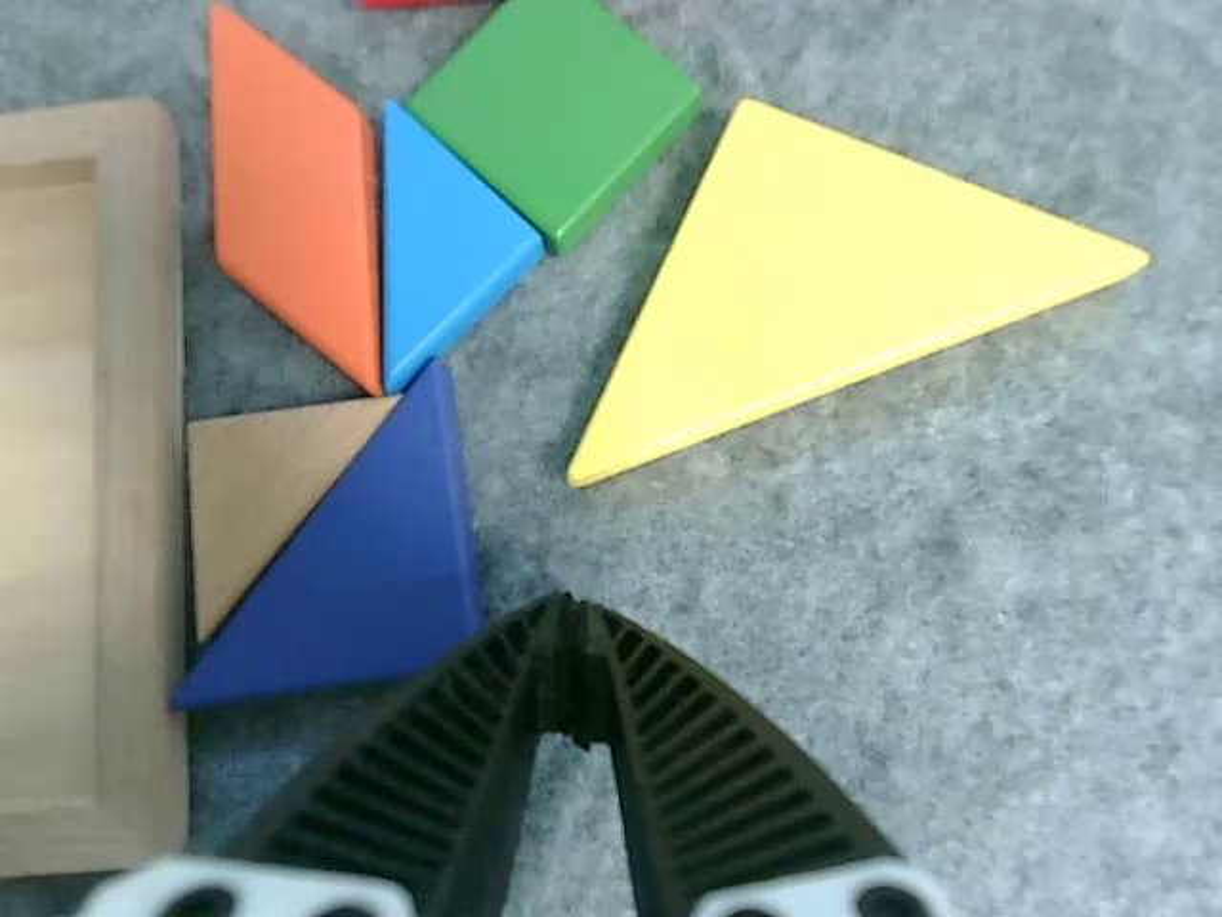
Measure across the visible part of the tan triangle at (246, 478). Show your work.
Real span ~ 2.2 cm
Opposite edges: (189, 432), (300, 522)
Apparent span = sqrt((300 - 189)**2 + (522 - 432)**2) = 143 px
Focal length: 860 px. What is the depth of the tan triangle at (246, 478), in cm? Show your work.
Depth = focal length * real span / apparent span = 860 * 2.2 / 143 = 13.2 cm
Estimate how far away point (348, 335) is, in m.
0.13
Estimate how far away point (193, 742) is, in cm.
13.3
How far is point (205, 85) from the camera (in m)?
0.15
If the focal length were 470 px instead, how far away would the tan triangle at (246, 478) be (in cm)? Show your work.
Depth = focal length * real span / apparent span = 470 * 2.2 / 143 = 7.2 cm
